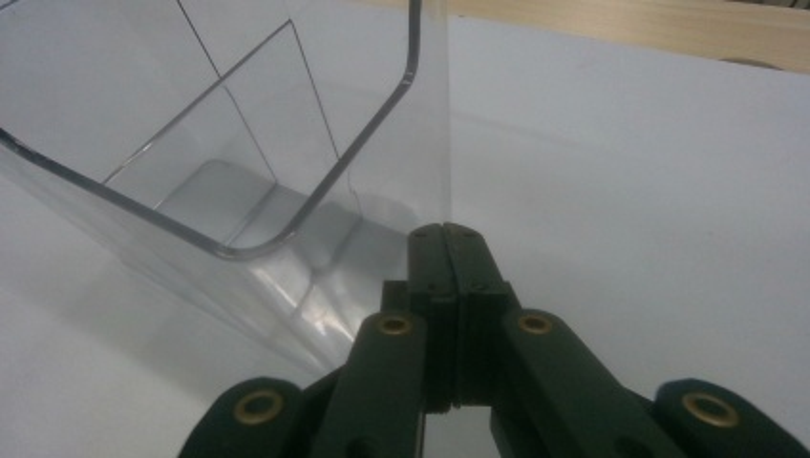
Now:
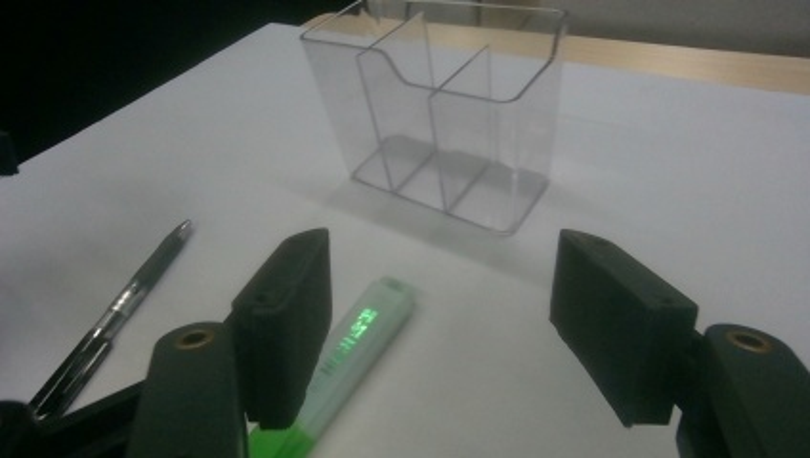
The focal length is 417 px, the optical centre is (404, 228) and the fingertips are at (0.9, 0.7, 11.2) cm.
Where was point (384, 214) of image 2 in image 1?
[164, 339]
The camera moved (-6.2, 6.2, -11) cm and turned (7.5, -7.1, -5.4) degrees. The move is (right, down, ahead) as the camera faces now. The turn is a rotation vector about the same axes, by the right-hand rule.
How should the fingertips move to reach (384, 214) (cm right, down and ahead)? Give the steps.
Match in image 1: (164, 339)
Lens distortion: small
Without the rotation = (164, 339) rotated by (-7.5, 7.1, 5.4) degrees = (209, 370)
Parallax in x = 209 - 384 = -175 px
Pixels from centre = 209 - 404 = -195 px
Depth = (focal length · move right - pixels from centre · move ahead) / parallax = (417 · (-6.2) - (-195) · (-11)) / (-175) = (-2585.4 - 2145) / (-175) = -4730.4 / (-175) = 27.0 cm
Right of the camera = (x - centre x) · depth / focal length = (384 - 404) · 27.0 / 417 = -1.3 cm
Down from the camera = (y - centre y) · depth / focal length = (214 - 228) · 27.0 / 417 = -0.9 cm
From the fingertips = (right, down, depth) - fingertips = (-1.3, -0.9, 27.0) - (0.9, 0.7, 11.2) = (-2.2, -1.6, 15.8) cm
Is that point where the fingertips would close? no
